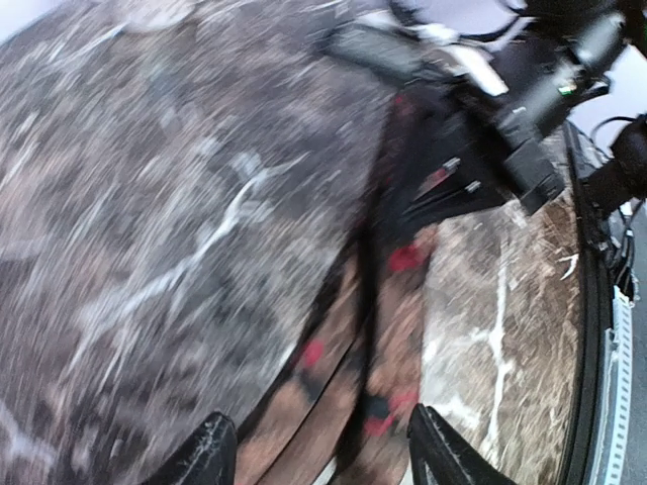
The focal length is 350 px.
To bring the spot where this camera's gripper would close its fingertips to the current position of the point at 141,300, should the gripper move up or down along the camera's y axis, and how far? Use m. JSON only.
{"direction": "up", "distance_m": 0.021}

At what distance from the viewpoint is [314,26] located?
36.6 cm

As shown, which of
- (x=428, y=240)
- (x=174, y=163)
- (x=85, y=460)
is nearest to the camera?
(x=85, y=460)

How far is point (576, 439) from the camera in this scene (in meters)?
0.216

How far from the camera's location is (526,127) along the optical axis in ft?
0.432

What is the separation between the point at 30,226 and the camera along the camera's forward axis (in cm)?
17.7

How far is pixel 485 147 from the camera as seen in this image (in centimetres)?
16.2

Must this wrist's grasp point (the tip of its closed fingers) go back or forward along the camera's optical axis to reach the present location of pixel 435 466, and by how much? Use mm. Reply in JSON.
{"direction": "back", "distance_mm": 32}

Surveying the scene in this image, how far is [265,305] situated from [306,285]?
0.030m

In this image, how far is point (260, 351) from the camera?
190mm

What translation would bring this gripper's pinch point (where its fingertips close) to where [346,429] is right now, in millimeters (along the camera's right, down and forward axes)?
(15, 52, 85)

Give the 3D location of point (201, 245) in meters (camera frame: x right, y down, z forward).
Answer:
(-0.071, 0.001, 0.209)

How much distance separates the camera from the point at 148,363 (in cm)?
16.9

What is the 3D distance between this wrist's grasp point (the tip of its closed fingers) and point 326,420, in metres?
0.097

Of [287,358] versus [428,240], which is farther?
[428,240]

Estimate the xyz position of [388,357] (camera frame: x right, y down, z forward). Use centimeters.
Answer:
(4.5, 7.0, 20.3)

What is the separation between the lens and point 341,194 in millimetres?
256

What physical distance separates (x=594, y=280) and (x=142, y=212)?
45.6cm

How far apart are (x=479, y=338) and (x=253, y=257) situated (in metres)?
0.175

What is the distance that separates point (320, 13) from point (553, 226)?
0.389 meters

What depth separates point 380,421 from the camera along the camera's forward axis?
0.584ft

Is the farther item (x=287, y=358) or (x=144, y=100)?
(x=144, y=100)

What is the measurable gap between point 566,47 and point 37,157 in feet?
1.156

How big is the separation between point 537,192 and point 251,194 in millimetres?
179

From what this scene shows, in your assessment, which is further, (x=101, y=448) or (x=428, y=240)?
(x=428, y=240)

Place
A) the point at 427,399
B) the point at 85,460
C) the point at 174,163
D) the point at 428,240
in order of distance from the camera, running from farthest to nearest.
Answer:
the point at 428,240
the point at 174,163
the point at 427,399
the point at 85,460

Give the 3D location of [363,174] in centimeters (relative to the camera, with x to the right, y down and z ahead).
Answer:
(3.9, -5.6, 27.2)
